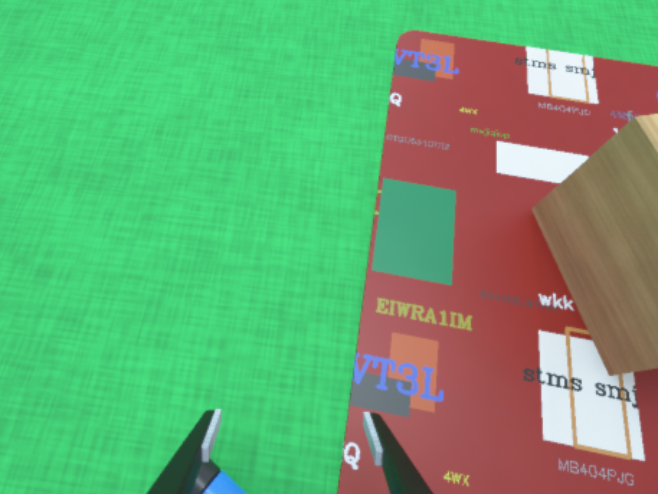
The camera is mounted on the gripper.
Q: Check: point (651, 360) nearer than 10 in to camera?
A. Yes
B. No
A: A.
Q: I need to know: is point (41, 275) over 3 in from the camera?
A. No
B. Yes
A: B.
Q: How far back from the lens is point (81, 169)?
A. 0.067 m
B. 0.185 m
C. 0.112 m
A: B.
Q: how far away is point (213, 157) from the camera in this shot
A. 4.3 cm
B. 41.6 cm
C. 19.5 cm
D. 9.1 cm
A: C.
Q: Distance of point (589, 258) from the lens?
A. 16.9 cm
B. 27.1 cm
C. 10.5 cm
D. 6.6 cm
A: A.
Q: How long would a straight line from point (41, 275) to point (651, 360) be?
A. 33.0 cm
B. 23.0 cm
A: B.
